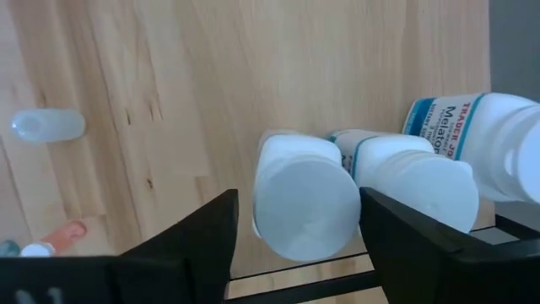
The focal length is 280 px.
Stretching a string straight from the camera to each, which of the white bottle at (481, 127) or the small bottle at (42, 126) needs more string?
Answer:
the small bottle
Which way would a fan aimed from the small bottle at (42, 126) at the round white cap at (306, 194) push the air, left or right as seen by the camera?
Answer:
right
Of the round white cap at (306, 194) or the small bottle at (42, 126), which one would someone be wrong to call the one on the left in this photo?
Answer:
the round white cap
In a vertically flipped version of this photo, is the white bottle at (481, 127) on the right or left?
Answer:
right
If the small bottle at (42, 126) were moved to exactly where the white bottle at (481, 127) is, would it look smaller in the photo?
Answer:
no
